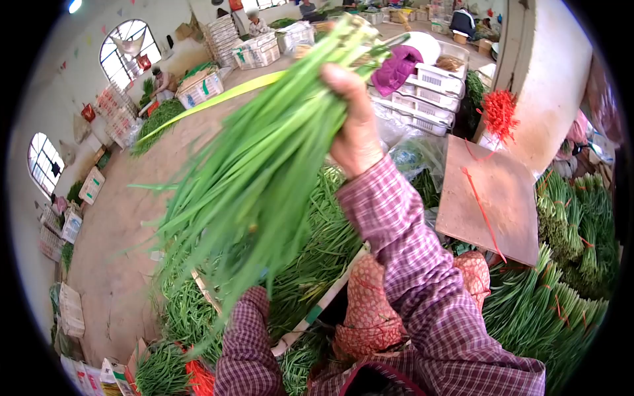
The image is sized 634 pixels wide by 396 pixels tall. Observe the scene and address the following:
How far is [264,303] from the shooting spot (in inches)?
19.77

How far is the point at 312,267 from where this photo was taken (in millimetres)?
581

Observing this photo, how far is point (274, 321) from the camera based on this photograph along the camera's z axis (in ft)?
1.59

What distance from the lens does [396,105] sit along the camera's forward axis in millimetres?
1086

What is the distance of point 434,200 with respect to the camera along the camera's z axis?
2.814 ft

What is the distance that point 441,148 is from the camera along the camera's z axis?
926 millimetres

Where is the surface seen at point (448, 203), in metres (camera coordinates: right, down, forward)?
(0.456, 0.034, 0.610)

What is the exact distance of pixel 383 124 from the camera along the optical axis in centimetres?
109.6

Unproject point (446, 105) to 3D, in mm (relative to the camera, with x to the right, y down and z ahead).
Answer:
(745, -516, 931)

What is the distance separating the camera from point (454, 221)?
560 mm

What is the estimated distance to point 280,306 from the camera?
50.5cm
